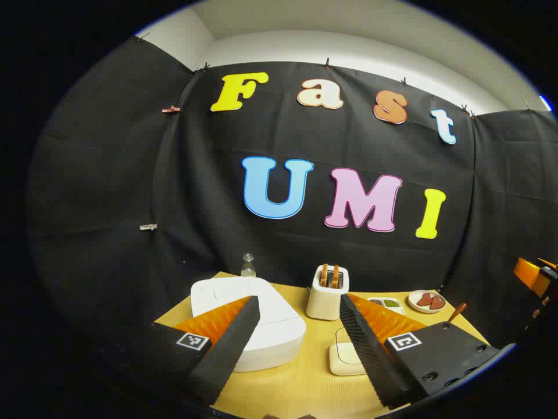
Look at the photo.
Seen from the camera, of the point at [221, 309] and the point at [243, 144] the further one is the point at [243, 144].
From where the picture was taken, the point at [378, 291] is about 0.74 metres away.
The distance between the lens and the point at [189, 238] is 0.86 metres.
